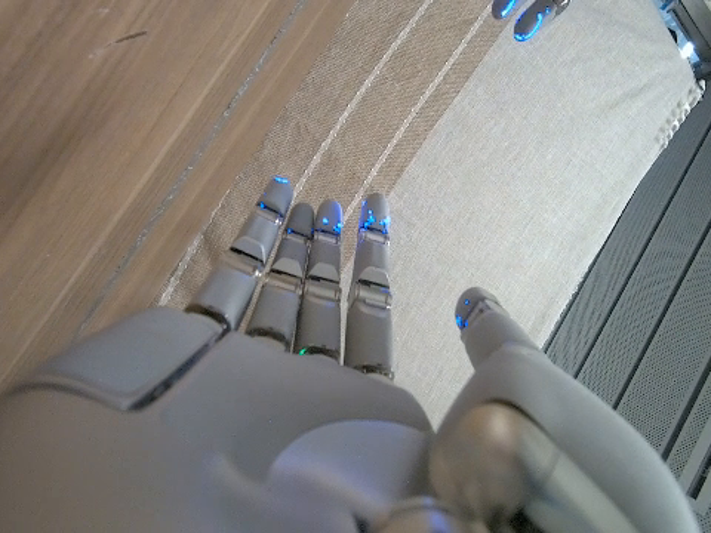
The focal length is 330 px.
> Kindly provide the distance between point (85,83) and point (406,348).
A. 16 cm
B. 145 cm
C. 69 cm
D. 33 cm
C
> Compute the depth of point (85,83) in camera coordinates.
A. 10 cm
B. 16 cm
B
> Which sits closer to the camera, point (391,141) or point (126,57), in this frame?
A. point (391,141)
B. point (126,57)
B
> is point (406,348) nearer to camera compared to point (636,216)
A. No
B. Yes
B
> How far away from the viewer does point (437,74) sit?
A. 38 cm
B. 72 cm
B
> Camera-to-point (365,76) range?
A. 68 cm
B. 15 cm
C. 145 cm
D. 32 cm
A
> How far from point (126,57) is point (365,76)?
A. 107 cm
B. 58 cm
B
